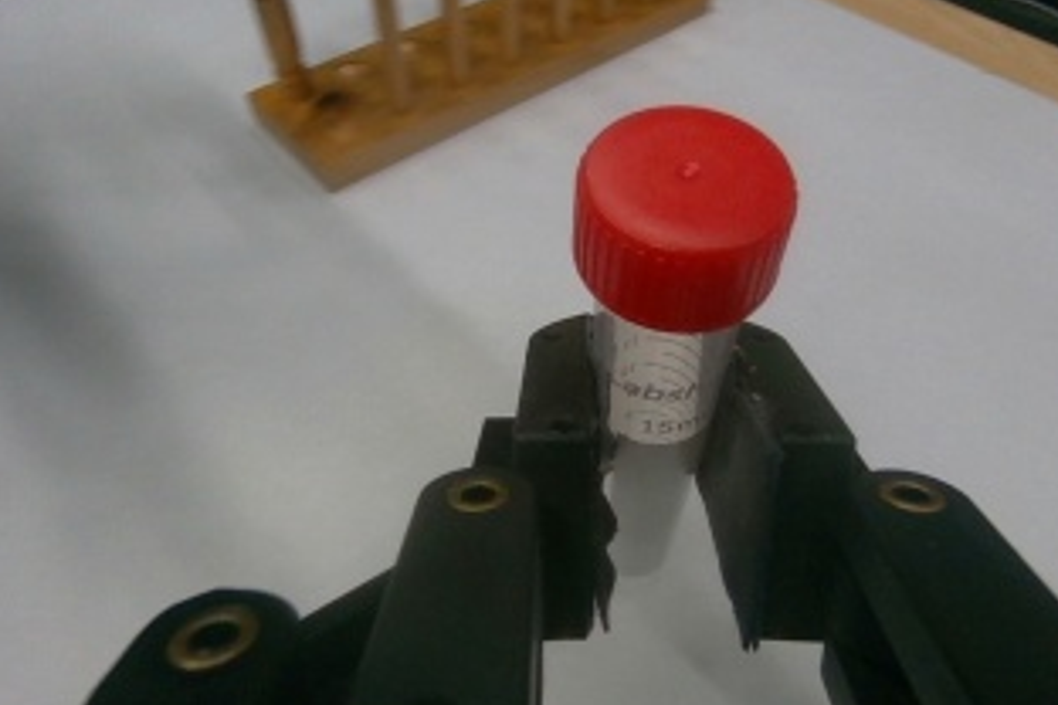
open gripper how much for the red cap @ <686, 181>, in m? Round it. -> 0.02 metres.
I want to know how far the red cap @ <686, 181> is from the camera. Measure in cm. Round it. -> 6 centimetres.
